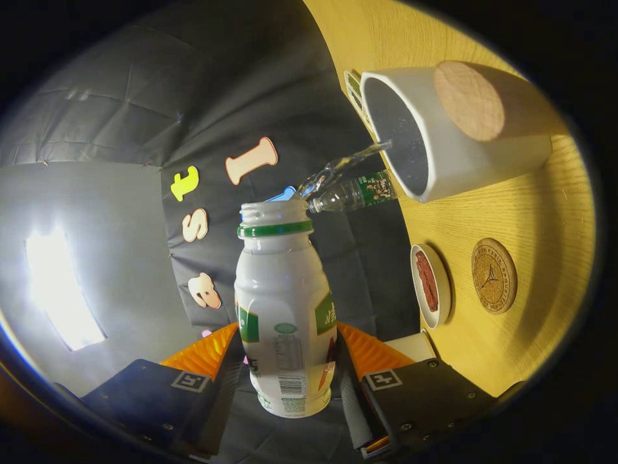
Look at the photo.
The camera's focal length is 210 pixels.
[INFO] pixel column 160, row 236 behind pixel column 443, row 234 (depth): 966 millimetres
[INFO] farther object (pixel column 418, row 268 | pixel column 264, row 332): Pixel column 418, row 268
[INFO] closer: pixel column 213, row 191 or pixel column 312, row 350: Pixel column 312, row 350
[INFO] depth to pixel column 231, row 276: 952 millimetres
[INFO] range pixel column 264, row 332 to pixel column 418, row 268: 414 millimetres
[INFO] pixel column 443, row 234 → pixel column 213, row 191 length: 1050 millimetres
